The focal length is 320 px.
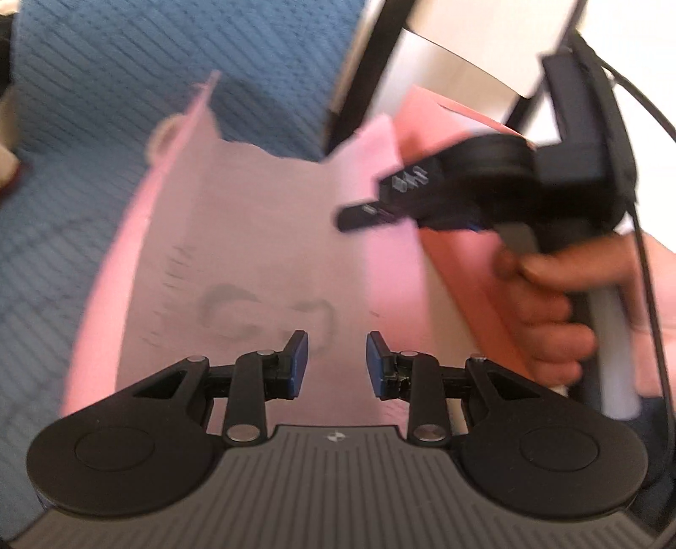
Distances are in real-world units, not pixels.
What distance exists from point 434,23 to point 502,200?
0.283 meters

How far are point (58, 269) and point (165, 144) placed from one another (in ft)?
0.512

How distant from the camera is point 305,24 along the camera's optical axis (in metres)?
0.228

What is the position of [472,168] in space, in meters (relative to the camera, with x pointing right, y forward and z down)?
(0.053, 0.107, -0.037)

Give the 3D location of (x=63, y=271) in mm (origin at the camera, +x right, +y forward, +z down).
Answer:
(-192, 168, 4)

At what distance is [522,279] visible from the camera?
0.435ft

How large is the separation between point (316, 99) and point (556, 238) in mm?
277

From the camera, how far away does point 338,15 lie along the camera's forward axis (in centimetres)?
22.7

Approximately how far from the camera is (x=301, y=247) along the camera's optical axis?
25.2 cm

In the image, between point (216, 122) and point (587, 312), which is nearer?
point (587, 312)

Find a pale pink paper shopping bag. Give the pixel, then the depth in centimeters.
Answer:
[262,237], 24.6 centimeters

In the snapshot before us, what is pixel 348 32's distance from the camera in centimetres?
24.3

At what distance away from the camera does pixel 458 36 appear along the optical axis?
0.908 feet

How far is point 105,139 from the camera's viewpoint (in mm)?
236

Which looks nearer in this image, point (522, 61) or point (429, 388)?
point (429, 388)

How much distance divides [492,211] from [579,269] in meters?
0.048

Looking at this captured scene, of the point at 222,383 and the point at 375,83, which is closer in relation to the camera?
the point at 222,383

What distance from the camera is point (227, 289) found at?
0.686ft
